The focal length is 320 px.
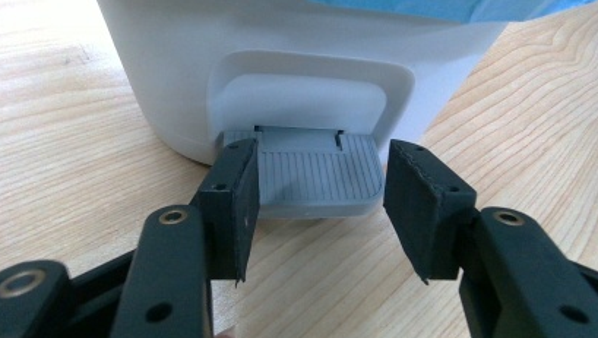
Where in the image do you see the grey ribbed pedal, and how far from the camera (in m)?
(319, 173), 0.132 m

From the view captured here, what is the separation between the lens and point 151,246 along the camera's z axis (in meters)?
0.065

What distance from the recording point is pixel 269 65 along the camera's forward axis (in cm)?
10.8

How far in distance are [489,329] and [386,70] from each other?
82mm

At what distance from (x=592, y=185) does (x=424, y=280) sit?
0.187 metres

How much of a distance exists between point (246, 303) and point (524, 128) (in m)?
0.217

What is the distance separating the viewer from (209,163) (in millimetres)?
157

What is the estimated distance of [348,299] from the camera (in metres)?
0.133

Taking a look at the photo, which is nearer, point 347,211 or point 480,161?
point 347,211

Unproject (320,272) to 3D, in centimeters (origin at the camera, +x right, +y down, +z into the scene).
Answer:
(1.0, 4.5, 13.8)

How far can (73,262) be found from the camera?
0.126 m

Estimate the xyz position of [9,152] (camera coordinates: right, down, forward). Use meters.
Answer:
(-0.136, -0.008, 0.149)

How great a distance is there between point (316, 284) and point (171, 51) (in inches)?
4.14

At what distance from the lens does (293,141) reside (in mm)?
140

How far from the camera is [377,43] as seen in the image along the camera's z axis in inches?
3.82

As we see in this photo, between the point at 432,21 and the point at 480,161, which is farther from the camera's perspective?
the point at 480,161

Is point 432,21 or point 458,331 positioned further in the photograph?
point 458,331

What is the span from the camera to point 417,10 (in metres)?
0.072
